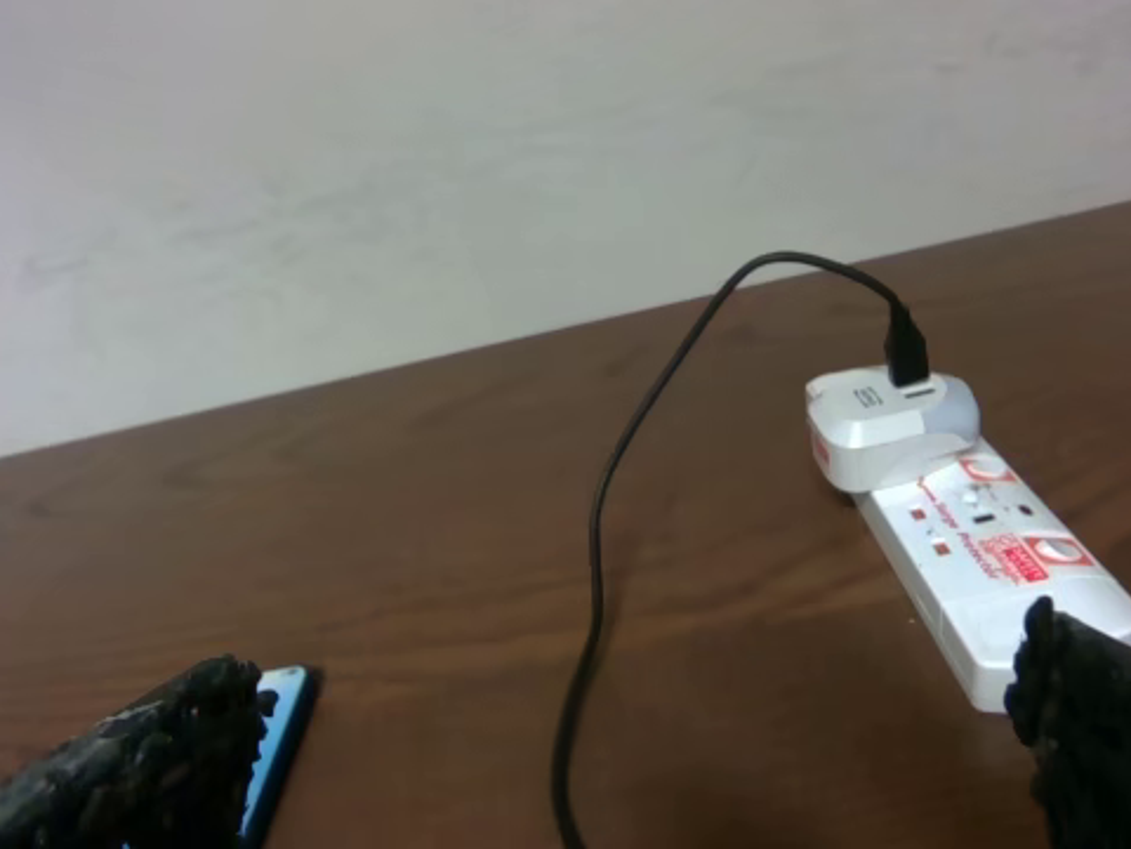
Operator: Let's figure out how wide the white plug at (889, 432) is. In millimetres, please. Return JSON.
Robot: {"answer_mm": 69}
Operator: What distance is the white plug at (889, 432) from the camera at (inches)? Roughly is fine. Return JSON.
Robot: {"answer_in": 13}
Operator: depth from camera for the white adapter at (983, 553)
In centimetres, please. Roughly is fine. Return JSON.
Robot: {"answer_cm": 29}
